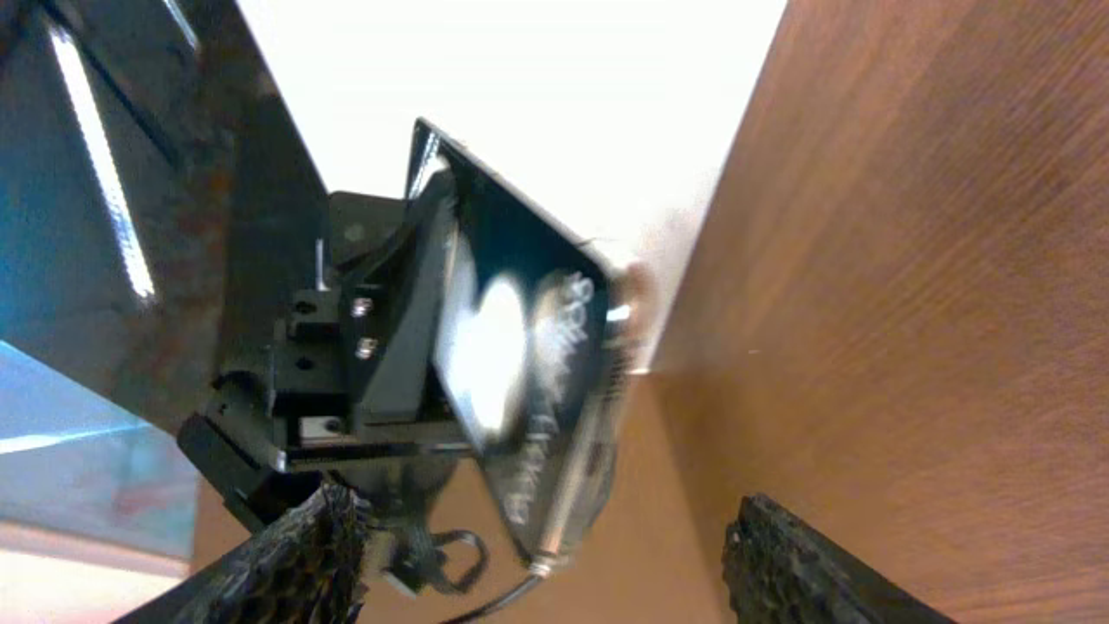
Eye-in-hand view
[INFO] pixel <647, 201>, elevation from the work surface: 7.4cm
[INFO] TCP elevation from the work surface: 24.7cm
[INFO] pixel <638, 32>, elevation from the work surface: 11.2cm
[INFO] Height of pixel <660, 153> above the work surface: 7.1cm
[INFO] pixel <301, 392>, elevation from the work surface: 32.2cm
